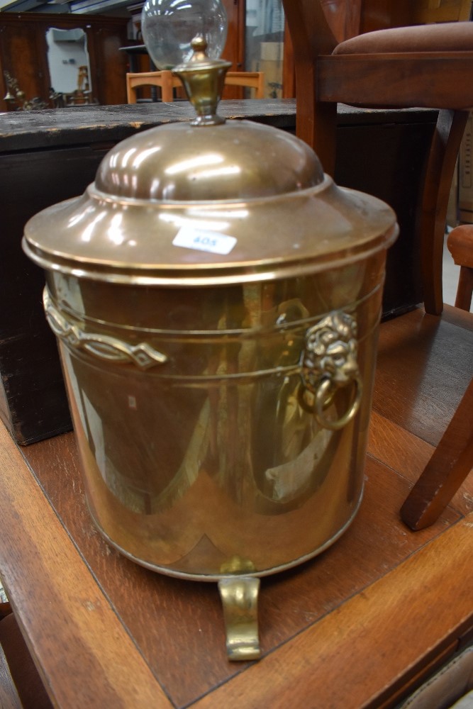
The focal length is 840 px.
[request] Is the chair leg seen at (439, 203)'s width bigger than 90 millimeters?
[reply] No.
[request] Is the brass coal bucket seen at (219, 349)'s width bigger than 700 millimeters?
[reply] No.
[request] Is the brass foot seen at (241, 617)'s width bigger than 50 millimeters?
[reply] No.
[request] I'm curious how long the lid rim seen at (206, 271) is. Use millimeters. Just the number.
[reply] 295
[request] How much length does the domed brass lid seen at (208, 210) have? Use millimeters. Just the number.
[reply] 310
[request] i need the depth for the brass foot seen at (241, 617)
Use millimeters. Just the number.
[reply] 808
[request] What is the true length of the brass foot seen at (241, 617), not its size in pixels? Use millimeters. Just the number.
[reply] 81
